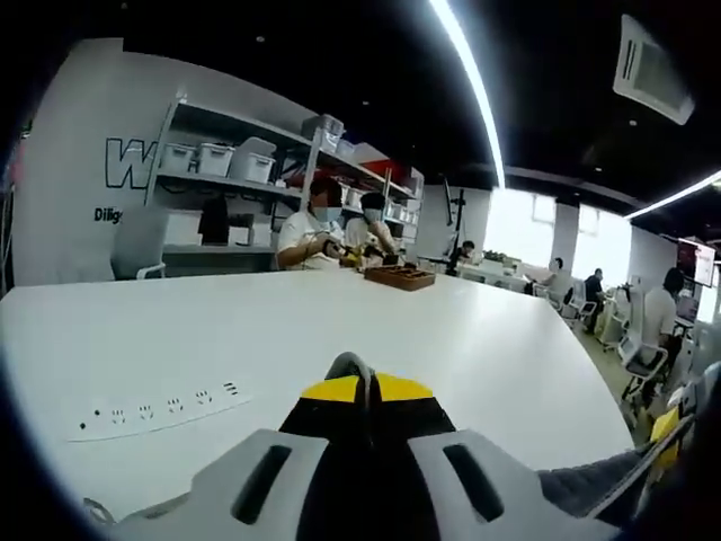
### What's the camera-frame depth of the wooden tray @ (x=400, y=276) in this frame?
about 3.5 feet

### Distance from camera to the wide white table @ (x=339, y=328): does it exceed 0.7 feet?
yes

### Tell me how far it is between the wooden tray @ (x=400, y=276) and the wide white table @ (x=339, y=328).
about 2.0 feet

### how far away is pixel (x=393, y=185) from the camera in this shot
about 12.4 feet

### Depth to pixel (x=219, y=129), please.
about 5.4 feet

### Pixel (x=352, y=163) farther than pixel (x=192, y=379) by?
about 8.5 feet

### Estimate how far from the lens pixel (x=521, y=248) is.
about 15.3 feet

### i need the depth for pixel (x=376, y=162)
about 13.4 feet

